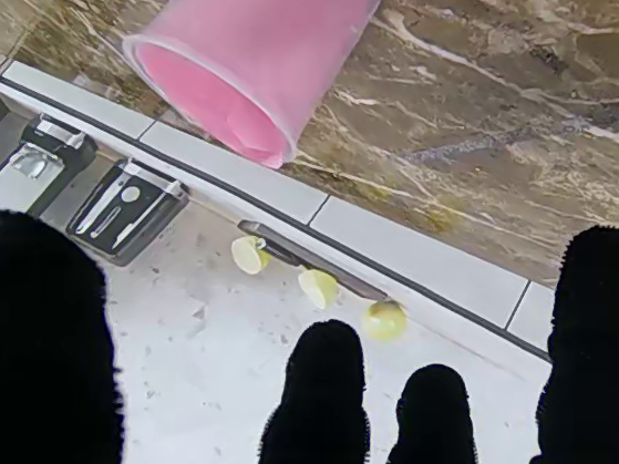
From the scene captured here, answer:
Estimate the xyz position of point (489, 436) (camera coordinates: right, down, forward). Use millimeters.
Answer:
(170, 193, 544)

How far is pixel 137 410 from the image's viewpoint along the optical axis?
616 mm

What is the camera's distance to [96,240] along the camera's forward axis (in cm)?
71.5

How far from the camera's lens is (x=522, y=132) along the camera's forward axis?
11.05 inches

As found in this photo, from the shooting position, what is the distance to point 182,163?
2.399ft

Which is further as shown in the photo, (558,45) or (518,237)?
(518,237)

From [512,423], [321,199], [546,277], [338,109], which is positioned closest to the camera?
[338,109]

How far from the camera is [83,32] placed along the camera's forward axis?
0.50m

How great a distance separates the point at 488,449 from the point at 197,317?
322 mm

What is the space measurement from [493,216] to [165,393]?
0.39m

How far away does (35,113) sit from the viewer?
2.692ft

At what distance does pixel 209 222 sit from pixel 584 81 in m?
0.53

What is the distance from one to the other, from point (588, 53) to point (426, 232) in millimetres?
292

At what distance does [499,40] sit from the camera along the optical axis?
0.755ft

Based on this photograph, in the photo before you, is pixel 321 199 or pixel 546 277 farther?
pixel 321 199

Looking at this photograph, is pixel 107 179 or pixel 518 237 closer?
pixel 518 237

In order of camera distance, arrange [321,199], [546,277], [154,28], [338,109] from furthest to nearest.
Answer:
[321,199] > [546,277] > [338,109] > [154,28]

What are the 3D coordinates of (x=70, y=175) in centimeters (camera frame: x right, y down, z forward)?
(-27.7, -6.6, 77.1)

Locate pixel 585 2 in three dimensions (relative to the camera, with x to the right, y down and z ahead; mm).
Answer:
(91, -75, 189)

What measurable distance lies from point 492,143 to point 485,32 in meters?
0.08

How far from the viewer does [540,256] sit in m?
0.41

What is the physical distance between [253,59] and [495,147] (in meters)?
0.16

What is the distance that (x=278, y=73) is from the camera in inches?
7.94
